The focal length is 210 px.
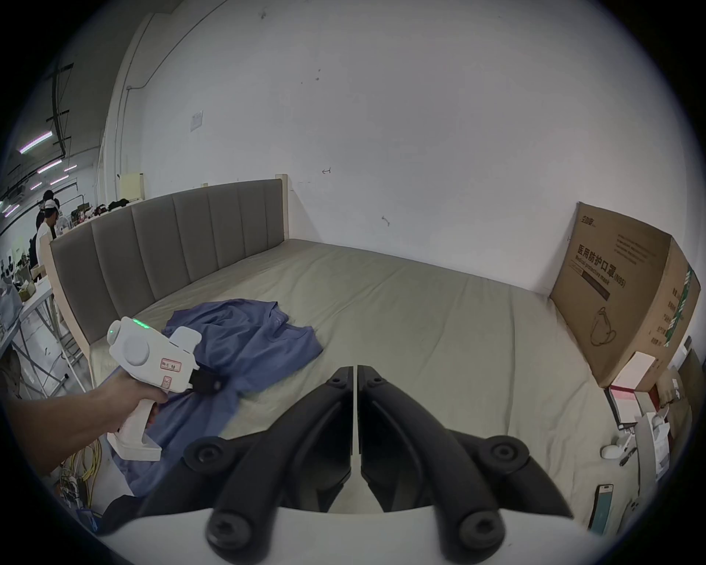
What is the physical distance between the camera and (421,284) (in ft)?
2.493

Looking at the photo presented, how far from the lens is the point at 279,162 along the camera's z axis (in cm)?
103.2

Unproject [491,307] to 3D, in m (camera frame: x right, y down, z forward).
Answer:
(0.492, 0.087, 0.635)

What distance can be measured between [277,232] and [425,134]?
901mm

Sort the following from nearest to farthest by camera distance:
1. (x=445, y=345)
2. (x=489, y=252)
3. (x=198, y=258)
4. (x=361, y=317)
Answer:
(x=445, y=345), (x=361, y=317), (x=198, y=258), (x=489, y=252)

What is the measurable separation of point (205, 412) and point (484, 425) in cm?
50.9

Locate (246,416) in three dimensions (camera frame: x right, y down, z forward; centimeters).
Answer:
(-18.4, 23.2, 28.2)

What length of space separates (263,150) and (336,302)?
1075 mm

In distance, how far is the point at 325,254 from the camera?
977 millimetres

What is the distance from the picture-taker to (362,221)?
101.2 cm

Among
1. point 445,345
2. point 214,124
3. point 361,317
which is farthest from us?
point 214,124

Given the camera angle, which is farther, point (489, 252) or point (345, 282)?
point (489, 252)

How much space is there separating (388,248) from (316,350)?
0.715 meters

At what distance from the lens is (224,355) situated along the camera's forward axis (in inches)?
14.54

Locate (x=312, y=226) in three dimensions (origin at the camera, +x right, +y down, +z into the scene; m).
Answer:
(-0.231, -0.318, 1.136)

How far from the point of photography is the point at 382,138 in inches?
31.41

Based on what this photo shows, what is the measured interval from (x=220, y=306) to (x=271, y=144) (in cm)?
100.8

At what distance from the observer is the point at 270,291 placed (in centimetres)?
65.5

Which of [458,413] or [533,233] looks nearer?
[458,413]

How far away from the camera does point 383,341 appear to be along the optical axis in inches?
18.98

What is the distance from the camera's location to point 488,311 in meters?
0.616

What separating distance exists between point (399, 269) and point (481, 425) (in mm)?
673

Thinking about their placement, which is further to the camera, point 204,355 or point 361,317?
point 361,317
